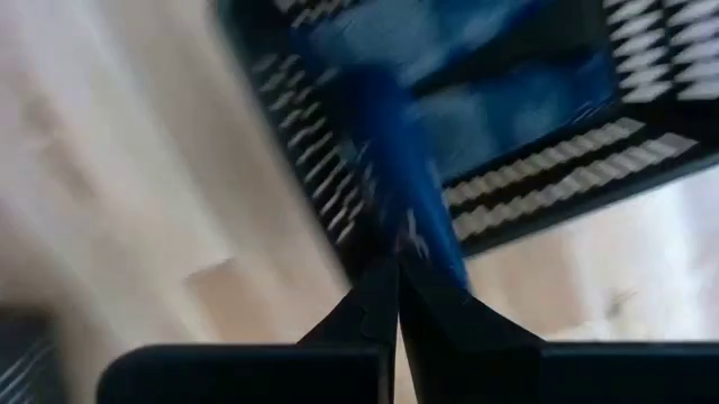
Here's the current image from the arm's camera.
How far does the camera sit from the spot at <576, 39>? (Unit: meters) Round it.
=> About 0.15 meters.
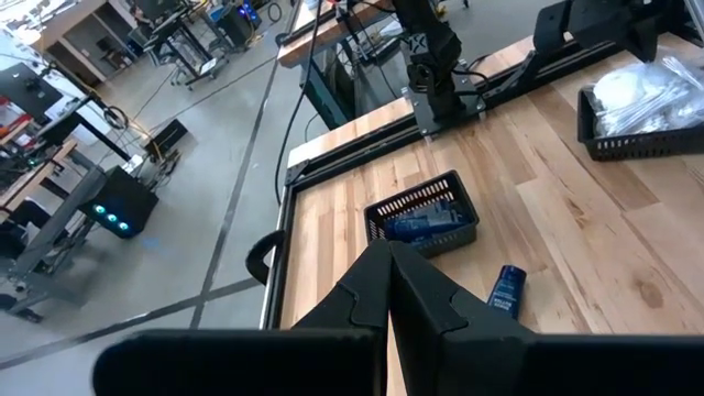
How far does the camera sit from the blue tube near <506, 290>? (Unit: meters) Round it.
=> About 0.41 meters.
